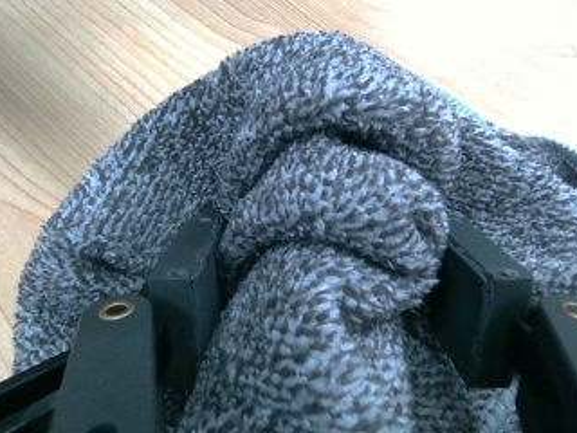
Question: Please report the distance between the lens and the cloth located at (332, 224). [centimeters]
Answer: 6.8 cm.

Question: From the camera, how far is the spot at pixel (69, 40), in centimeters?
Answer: 16.3 cm.

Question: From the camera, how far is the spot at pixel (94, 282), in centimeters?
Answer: 8.9 cm.

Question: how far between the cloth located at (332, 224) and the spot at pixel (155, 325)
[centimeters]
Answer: 3.5 cm.

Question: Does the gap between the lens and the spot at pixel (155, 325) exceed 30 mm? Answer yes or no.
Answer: Yes.

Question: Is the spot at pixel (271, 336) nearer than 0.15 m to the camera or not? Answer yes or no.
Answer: Yes.

